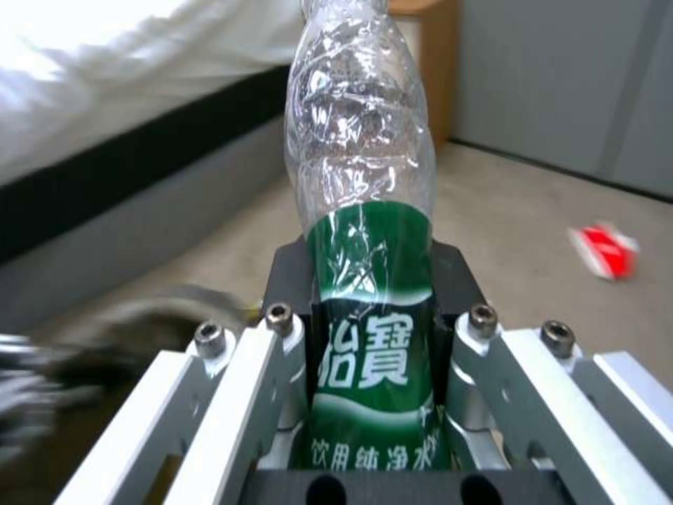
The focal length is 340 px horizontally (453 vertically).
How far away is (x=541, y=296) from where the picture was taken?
84.3 centimetres

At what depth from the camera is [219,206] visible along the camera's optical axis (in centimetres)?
114.3

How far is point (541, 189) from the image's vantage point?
1153 millimetres

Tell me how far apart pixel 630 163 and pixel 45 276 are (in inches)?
66.81

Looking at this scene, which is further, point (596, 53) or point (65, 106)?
point (596, 53)

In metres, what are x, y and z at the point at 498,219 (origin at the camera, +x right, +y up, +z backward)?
(0.503, 0.086, -1.067)

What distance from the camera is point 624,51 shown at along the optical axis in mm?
985

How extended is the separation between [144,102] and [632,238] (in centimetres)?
134.3

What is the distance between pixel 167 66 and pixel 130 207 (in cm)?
29.9

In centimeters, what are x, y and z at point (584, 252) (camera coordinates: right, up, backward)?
(66.9, 0.8, -91.8)

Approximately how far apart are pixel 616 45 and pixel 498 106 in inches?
14.06

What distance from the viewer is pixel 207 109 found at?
100.3 centimetres

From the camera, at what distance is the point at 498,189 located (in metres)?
1.182

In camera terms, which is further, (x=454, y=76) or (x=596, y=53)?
(x=454, y=76)

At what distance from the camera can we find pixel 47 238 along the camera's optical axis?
0.813 m

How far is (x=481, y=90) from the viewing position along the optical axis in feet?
4.219

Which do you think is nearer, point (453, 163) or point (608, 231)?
point (608, 231)
